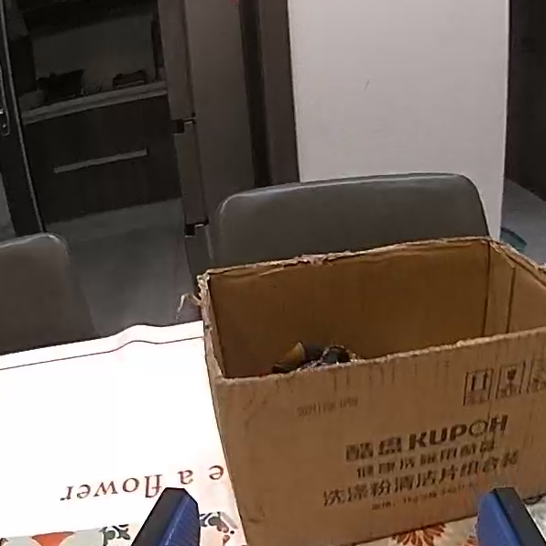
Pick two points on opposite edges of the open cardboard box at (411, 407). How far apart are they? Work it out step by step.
Real span ≈ 20.3 cm
Endpoints: (387, 247), (429, 523)
Apparent span = √((429 − 387)² + (523 − 247)²) = 279 px
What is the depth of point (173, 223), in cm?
303.6
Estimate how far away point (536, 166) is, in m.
3.214
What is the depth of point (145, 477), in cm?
43.3
